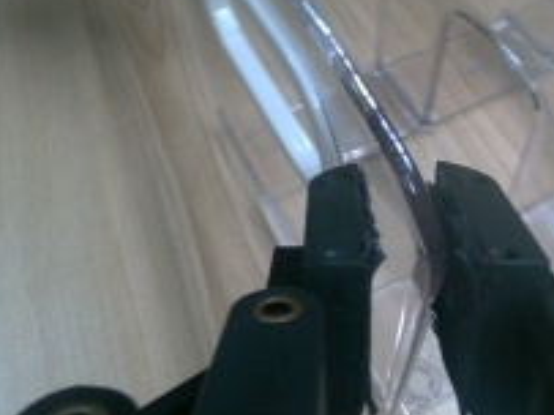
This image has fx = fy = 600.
Checking the surface at (x=427, y=386) against the surface at (x=225, y=116), the farther from the camera turns out to be the surface at (x=225, y=116).
Looking through the camera, the surface at (x=547, y=88) is about 26.4 cm away.
Along the camera's viewing axis, the surface at (x=146, y=279) is 24.0 cm out.
Measured point to point, the surface at (x=146, y=249) and the surface at (x=473, y=94) are 16.1 cm apart.
The straight-line distance between the surface at (x=225, y=116) and the surface at (x=263, y=263) is 7.8 cm.
From the look of it, the surface at (x=473, y=94) is 26.7 cm from the camera.
The surface at (x=146, y=279) and the surface at (x=547, y=88) sit about 19.8 cm from each other.
